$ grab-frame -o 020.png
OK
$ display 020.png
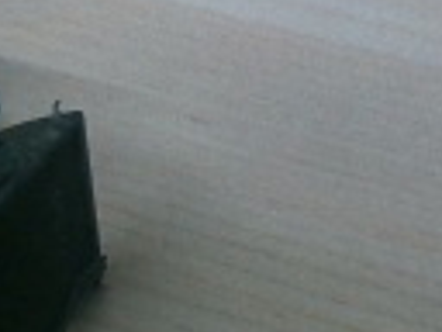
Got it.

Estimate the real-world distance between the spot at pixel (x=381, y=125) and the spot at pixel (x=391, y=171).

7 mm

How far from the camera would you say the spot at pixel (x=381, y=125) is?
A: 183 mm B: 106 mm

B: 106 mm

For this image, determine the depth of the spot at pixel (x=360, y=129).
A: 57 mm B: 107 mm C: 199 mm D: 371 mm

B: 107 mm

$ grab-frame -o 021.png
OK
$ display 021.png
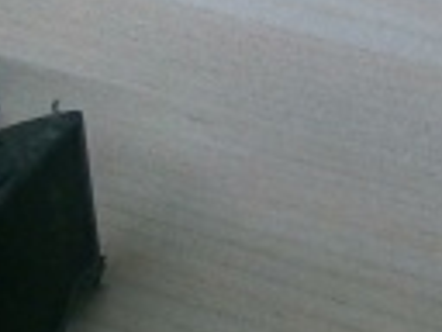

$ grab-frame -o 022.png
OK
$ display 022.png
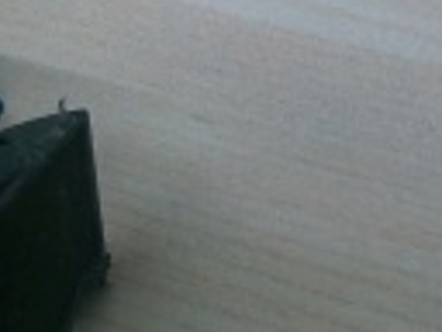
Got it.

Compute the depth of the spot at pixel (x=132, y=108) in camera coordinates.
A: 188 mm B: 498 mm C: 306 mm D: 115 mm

D: 115 mm

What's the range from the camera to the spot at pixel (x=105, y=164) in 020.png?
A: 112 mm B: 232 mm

A: 112 mm

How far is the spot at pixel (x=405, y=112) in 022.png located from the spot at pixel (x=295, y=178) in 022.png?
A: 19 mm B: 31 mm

A: 19 mm

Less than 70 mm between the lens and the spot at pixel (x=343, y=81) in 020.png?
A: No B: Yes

A: No

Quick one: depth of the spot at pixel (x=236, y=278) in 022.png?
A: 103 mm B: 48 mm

A: 103 mm

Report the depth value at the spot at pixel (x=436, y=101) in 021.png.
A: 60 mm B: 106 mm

B: 106 mm

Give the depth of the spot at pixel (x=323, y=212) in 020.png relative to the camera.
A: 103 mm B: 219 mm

A: 103 mm

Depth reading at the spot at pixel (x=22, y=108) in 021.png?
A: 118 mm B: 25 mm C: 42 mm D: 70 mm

A: 118 mm

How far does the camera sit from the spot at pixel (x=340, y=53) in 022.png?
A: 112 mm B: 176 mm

A: 112 mm

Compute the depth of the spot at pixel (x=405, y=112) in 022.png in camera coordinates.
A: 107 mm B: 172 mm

A: 107 mm

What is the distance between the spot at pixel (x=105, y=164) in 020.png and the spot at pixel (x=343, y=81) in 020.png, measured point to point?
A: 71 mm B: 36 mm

B: 36 mm

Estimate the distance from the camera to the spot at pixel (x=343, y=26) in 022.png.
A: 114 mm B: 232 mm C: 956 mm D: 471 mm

A: 114 mm

